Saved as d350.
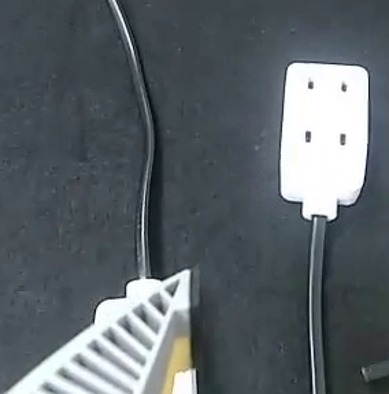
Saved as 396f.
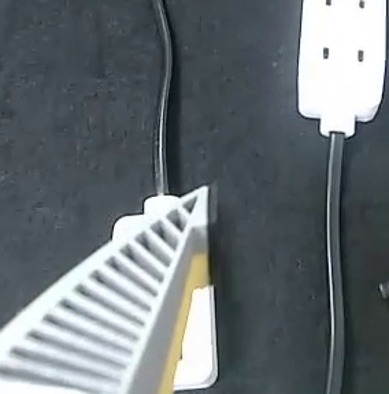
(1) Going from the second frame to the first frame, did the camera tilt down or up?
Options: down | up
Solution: up
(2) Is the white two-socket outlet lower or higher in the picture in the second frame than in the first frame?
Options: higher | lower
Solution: higher
